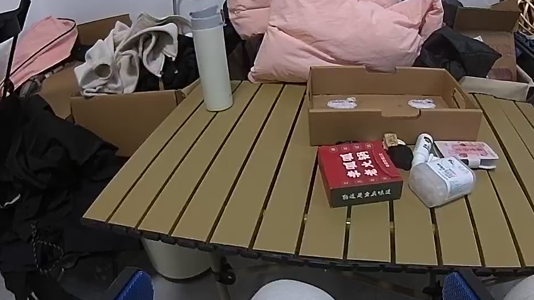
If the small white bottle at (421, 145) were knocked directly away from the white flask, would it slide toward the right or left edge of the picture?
right
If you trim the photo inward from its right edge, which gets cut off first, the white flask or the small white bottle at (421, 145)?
the small white bottle
